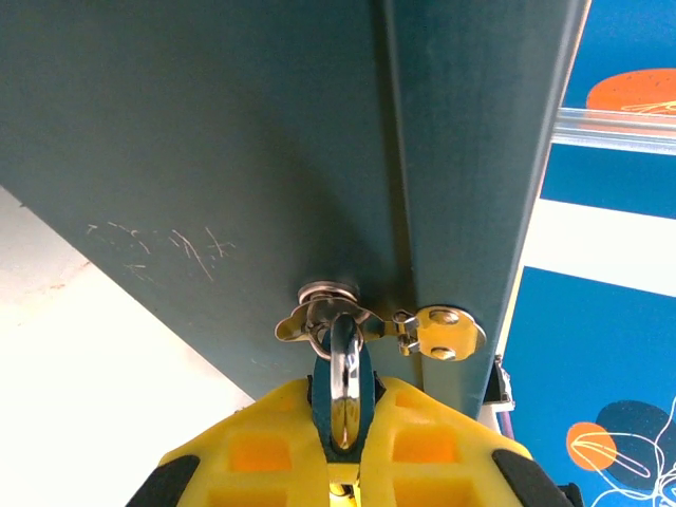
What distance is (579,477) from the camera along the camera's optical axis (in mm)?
561

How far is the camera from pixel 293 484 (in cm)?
5.6

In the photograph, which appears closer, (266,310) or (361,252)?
(361,252)

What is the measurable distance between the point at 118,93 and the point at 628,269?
0.708m

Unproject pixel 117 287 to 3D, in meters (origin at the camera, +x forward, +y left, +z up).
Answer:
(0.123, 0.066, -0.011)

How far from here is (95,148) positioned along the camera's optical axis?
2.38 inches

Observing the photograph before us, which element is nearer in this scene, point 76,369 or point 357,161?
point 357,161

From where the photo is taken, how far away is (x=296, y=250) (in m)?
0.071

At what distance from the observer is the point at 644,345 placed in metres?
0.571

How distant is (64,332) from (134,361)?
0.029 m

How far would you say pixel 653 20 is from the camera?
1.458 ft

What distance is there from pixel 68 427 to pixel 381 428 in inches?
3.91

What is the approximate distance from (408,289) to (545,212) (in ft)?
2.152

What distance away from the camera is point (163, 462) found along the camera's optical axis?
6.1 cm

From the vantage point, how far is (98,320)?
120 mm

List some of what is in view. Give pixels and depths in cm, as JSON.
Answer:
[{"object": "hasp", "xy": [330, 318], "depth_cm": 7.7}, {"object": "painted box", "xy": [212, 158], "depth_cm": 5.7}]

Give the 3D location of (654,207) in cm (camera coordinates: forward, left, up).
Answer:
(60.5, -46.4, 6.4)

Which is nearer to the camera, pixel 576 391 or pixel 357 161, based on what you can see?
pixel 357 161
